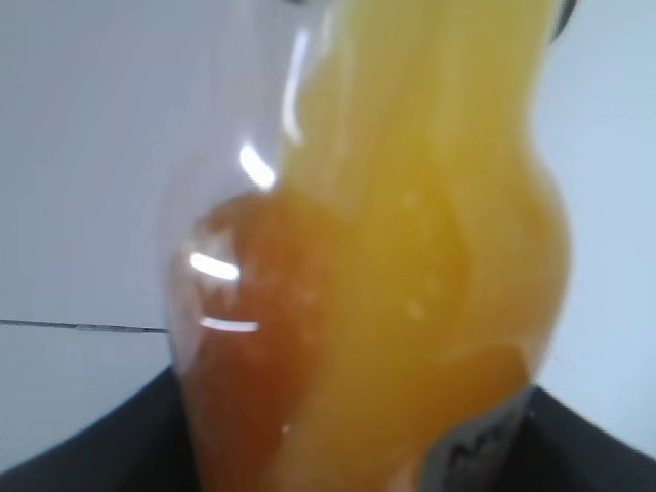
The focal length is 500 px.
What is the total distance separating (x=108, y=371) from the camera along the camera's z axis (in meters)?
0.368

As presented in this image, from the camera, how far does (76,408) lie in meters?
0.367

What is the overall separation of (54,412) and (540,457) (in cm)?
38.4

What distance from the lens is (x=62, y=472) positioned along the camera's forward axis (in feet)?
0.211

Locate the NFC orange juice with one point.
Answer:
(411, 268)

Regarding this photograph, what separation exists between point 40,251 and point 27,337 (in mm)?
69

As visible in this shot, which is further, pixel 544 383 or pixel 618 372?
pixel 544 383

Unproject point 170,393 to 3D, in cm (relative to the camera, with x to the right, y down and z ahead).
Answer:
(-2.8, 2.8, 8.7)

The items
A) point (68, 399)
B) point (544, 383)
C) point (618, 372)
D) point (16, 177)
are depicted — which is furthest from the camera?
point (68, 399)

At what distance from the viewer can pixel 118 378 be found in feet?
1.214

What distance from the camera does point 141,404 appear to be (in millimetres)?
84

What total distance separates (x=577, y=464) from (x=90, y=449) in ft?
0.216

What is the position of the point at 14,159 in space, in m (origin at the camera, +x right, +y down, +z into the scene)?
(-0.197, -0.044, 0.315)

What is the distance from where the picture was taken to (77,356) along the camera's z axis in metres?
0.362

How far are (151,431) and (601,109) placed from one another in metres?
0.232

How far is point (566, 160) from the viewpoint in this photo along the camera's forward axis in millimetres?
246

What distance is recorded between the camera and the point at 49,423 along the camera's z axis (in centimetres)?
36.3

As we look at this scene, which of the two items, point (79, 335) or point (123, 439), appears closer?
point (123, 439)
